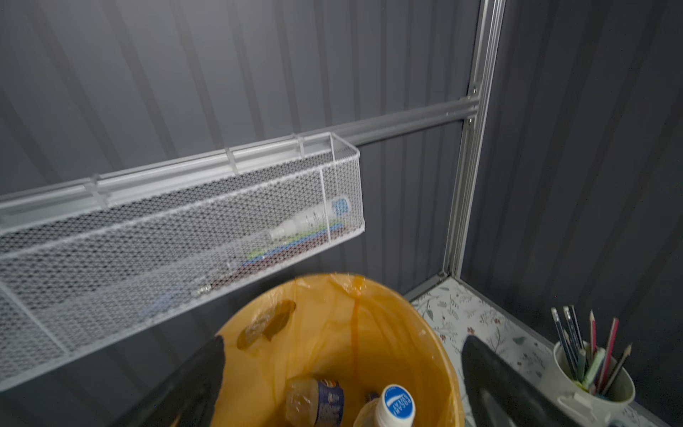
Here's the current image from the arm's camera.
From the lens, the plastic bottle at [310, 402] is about 361 mm away.
